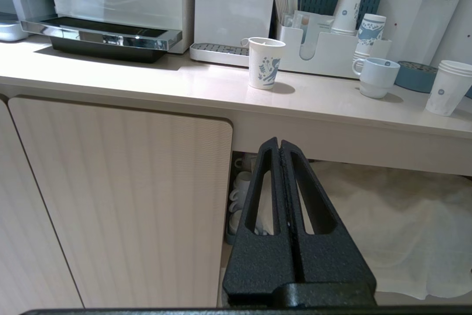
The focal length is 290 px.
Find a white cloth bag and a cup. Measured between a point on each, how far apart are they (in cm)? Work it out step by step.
White cloth bag: at (406, 210), depth: about 80.9 cm
Cup: at (265, 47), depth: about 53.5 cm
Gap across the image: about 54.5 cm
Depth gap = 80.9 - 53.5 = 27.4 cm
Distance = sqrt(gap across the image^2 + depth gap^2) = sqrt(54.5^2 + 27.4^2) = 61.0 cm
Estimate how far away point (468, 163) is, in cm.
59.8
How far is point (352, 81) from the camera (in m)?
0.733
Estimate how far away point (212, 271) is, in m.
0.773
